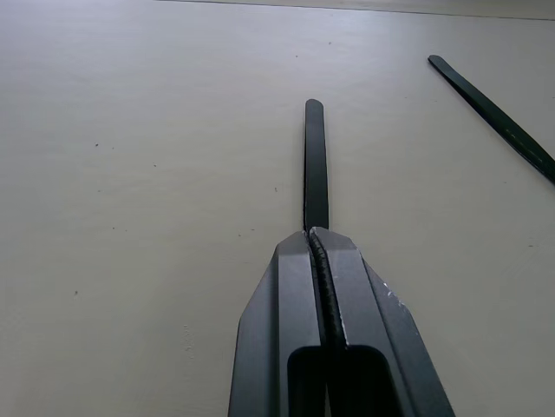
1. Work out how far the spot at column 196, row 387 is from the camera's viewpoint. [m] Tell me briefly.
I'd say 0.073 meters.
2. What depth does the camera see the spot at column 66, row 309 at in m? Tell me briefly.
0.090 meters or so.
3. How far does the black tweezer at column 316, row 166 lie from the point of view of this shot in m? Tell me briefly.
Looks like 0.124 meters.
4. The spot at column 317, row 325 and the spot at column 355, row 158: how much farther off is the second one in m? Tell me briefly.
My estimate is 0.068 meters.
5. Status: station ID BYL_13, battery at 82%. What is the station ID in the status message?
BYL_13
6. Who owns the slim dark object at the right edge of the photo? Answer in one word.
Unknown
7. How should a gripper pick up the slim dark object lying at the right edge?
Line the jaws up across its narrow width and close them gently so it doesn't bend or slip.
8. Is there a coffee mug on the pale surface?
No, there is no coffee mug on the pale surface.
